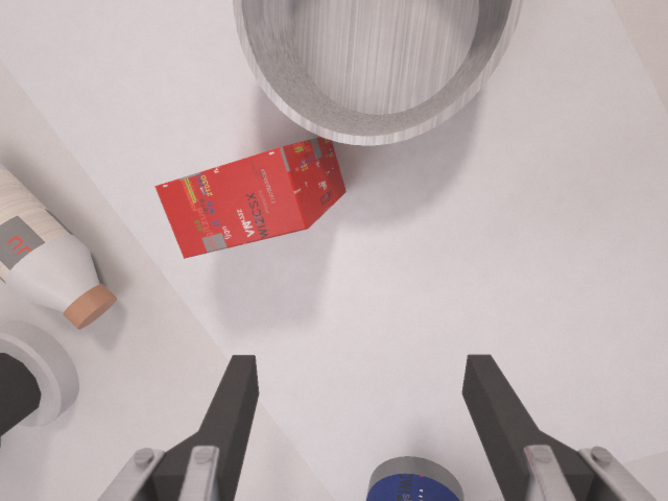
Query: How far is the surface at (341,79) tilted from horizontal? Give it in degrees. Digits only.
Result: 0
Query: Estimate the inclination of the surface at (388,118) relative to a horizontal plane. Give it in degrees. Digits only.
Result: 71
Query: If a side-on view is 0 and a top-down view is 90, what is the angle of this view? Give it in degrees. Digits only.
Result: 67
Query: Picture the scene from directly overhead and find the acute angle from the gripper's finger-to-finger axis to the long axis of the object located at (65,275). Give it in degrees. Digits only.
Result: 45
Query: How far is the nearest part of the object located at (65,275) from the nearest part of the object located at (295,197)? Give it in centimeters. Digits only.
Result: 11.4
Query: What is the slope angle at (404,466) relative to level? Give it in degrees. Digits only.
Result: 90
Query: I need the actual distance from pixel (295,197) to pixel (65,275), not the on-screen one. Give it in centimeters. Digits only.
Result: 18.8
